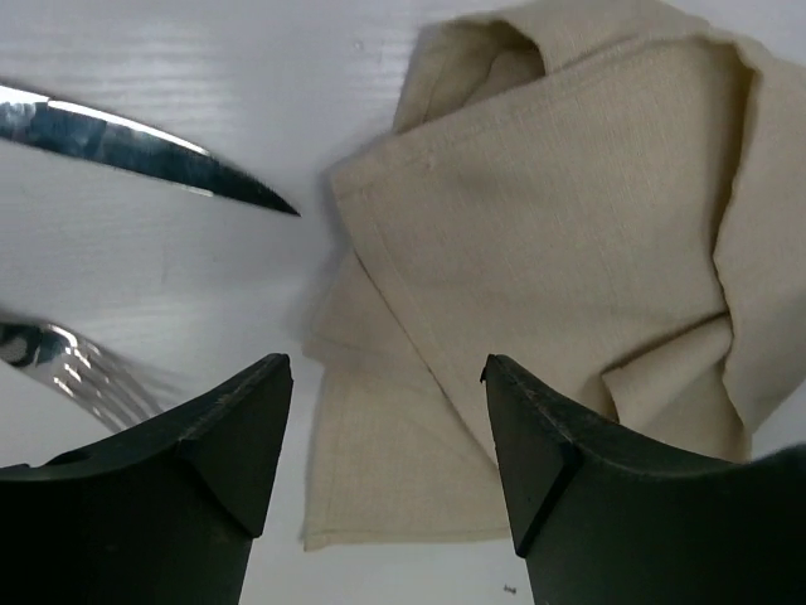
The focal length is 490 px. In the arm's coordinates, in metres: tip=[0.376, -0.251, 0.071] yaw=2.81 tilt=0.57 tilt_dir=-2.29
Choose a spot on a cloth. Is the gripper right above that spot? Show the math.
Cloth: pixel (577, 207)
Going straight down, the gripper lands at: (358, 298)
Error right in the image ≈ 0.089 m
Error up in the image ≈ 0.035 m
Image right, in the arm's axes = (cos(yaw), sin(yaw)) = (cos(2.81), sin(2.81)) = (-0.946, 0.326)
Image up, in the arm's axes = (-sin(yaw), cos(yaw)) = (-0.326, -0.946)
Move = error right × image right + error up × image up = 0.089 × (-0.946, 0.326) + 0.035 × (-0.326, -0.946) = (-0.096, -0.004) m
Goal = tip + move = (0.376, -0.251) + (-0.096, -0.004) = (0.280, -0.255) m
Distance to move = √((-0.096)² + (-0.004)²) = 0.096 m
Lined up (within 0.02 m)? 0.096 ≥ 0.02, so no
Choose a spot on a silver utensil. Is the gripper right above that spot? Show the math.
Silver utensil: pixel (63, 359)
Going straight down, the gripper lands at: (358, 298)
Error right in the image ≈ -0.114 m
Error up in the image ≈ -0.014 m
Image right, in the arm's axes = (cos(yaw), sin(yaw)) = (cos(2.81), sin(2.81)) = (-0.946, 0.326)
Image up, in the arm's axes = (-sin(yaw), cos(yaw)) = (-0.326, -0.946)
Move = error right × image right + error up × image up = -0.114 × (-0.946, 0.326) + (-0.014) × (-0.326, -0.946) = (0.112, -0.024) m
Goal = tip + move = (0.376, -0.251) + (0.112, -0.024) = (0.488, -0.275) m
Distance to move = √(0.112² + (-0.024)²) = 0.115 m
Lined up (within 0.02 m)? 0.115 ≥ 0.02, so no
